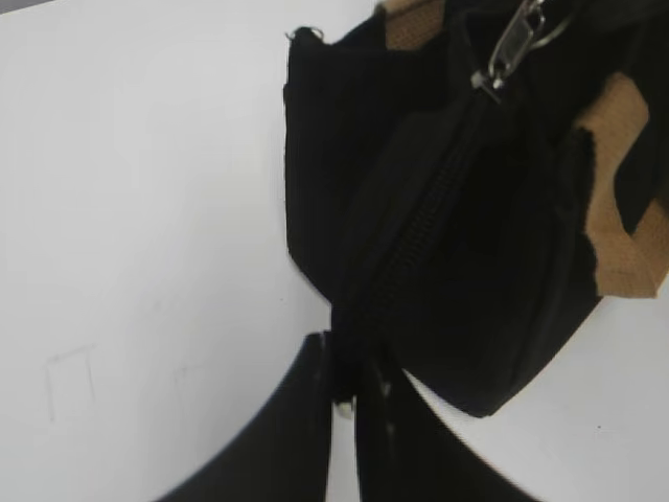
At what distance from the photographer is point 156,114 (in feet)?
1.314

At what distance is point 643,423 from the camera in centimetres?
27.6

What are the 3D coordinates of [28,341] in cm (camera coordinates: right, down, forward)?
(-19.9, 6.8, 33.3)

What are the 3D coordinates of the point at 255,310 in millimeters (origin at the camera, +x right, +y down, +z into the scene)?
(-53, 47, 327)

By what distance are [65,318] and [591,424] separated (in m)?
0.323

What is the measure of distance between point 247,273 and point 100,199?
0.417 feet

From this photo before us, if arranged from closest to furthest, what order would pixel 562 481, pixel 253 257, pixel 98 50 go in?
1. pixel 562 481
2. pixel 253 257
3. pixel 98 50

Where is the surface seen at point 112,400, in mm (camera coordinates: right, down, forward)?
(-136, 99, 313)

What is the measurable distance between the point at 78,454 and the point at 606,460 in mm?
293

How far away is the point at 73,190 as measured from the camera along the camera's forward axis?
1.237 feet

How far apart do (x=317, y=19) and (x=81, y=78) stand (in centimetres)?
20.0

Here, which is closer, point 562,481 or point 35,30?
point 562,481

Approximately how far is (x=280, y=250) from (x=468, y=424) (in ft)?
0.511

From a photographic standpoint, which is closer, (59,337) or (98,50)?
(59,337)

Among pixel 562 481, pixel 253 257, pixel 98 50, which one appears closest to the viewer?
pixel 562 481

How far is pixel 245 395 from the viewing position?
0.306m

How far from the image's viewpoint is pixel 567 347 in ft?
0.973

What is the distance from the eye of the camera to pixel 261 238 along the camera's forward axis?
346mm

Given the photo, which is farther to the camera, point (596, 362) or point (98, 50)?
point (98, 50)

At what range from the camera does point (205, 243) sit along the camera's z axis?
349 mm

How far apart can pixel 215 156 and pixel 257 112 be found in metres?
0.047

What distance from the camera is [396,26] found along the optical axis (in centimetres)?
17.9

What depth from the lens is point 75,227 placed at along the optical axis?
0.364m
